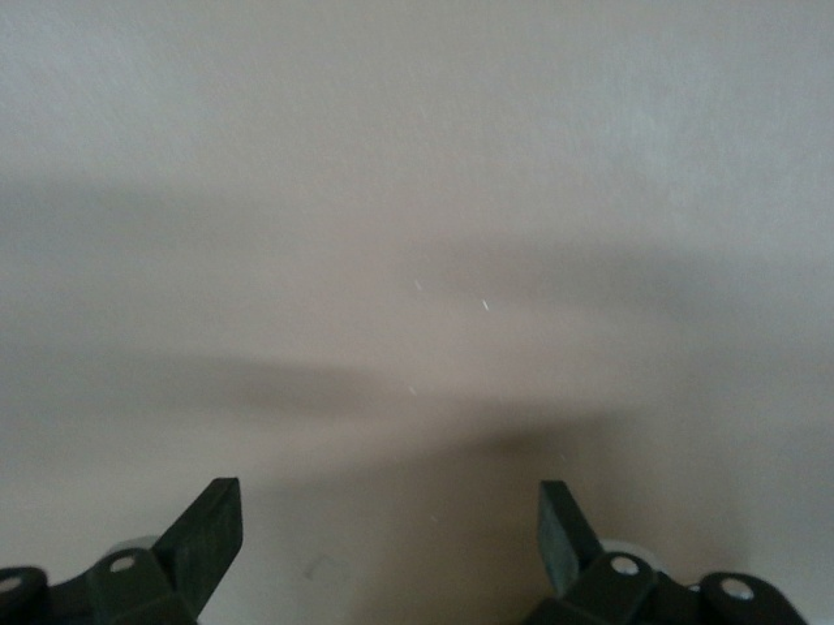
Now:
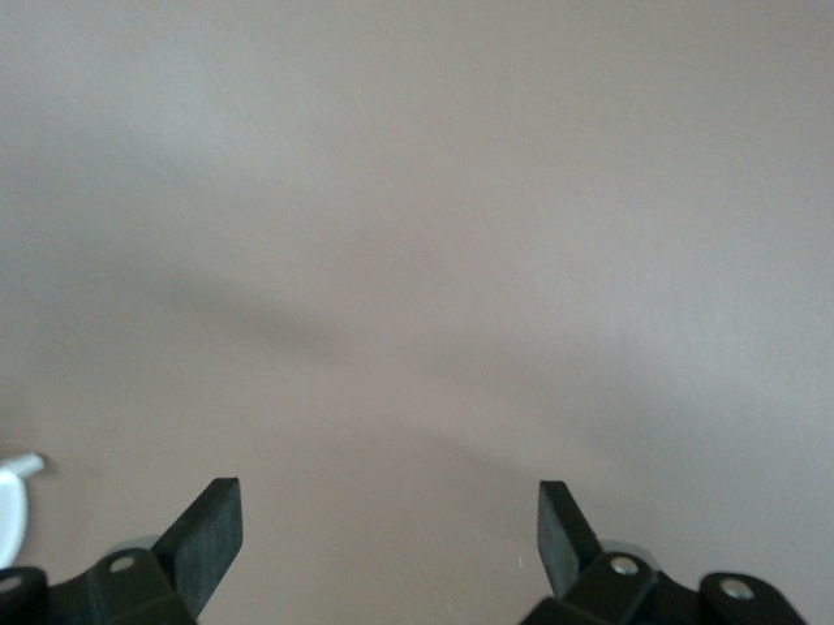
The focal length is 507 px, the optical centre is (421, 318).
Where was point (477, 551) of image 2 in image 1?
[426, 312]
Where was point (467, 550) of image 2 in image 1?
[412, 314]
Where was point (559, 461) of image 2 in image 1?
[496, 151]
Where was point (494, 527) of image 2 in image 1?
[437, 273]
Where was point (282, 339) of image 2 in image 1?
[42, 83]
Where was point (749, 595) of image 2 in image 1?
on the gripper
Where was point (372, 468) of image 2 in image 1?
[244, 238]
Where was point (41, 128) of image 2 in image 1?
out of view
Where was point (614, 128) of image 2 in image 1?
out of view
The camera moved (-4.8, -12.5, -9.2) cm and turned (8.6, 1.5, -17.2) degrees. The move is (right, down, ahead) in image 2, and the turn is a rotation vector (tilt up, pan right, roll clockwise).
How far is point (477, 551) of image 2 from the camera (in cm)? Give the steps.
In image 1: (426, 312)
Lens distortion: small
Without the rotation = (426, 312) rotated by (-8.6, -1.5, 17.2) degrees = (403, 387)
Disparity in y = 387 − 551 = -164 px
Pixels from centre = 387 − 318 = 69 px
Depth = (focal length × move down − pixels from centre × move ahead) ÷ disparity = (507 × (-12.5) − 69 × (-9.2)) ÷ (-164) = (-6337.5 − (-634.8)) ÷ (-164) = -5702.7 ÷ (-164) = 34.8 cm
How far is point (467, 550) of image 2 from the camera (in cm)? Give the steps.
In image 1: (412, 314)
Lens distortion: small
Without the rotation = (412, 314) rotated by (-8.6, -1.5, 17.2) degrees = (389, 385)
Disparity in y = 385 − 550 = -165 px
Pixels from centre = 385 − 318 = 67 px
Depth = (focal length × move down − pixels from centre × move ahead) ÷ disparity = (507 × (-12.5) − 67 × (-9.2)) ÷ (-165) = (-6337.5 − (-616.4)) ÷ (-165) = -5721.1 ÷ (-165) = 34.7 cm
